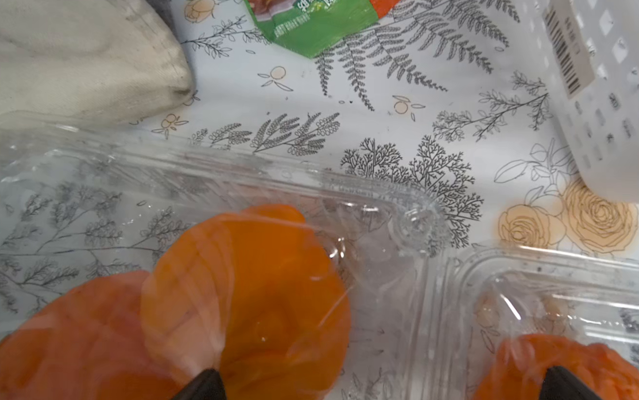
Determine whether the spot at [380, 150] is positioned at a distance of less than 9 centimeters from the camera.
No

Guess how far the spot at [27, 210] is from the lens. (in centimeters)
~20.1 centimeters

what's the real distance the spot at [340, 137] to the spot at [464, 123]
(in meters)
~0.069 meters

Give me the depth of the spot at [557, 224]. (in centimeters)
~14.8 centimeters

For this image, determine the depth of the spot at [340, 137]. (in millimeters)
~179 millimeters

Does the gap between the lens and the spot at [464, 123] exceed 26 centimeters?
No

